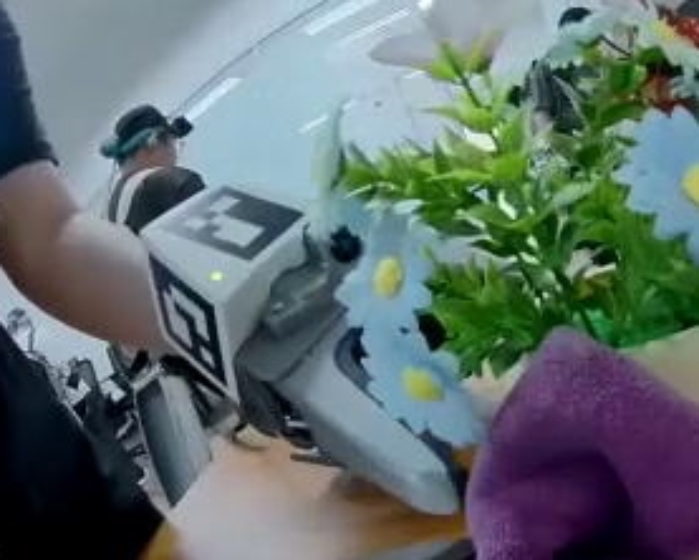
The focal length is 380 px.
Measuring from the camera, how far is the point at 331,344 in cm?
16.9

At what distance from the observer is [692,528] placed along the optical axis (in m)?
0.055

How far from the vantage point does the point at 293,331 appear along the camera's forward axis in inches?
6.88

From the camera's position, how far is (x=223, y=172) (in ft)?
10.333

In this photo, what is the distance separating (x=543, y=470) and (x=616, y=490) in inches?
0.82

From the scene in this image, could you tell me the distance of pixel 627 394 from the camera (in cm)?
7.4

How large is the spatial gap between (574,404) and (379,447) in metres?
0.077

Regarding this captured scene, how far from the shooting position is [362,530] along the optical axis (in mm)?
188

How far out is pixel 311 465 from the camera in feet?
0.936

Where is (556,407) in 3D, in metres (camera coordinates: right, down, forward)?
(0.051, 0.032, 0.082)

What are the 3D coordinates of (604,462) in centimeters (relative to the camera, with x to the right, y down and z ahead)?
(6.1, 4.6, 7.3)

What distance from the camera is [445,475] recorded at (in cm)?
12.2

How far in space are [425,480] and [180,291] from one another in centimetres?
12.8

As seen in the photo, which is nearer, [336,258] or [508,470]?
[508,470]

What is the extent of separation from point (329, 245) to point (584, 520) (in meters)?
0.159

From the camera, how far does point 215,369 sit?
187 mm

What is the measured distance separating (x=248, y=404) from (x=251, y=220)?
0.281 ft

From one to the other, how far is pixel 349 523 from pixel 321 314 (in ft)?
0.403

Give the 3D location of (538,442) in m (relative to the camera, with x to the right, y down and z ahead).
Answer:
(0.046, 0.042, 0.083)

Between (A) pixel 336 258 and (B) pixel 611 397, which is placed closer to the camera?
(B) pixel 611 397
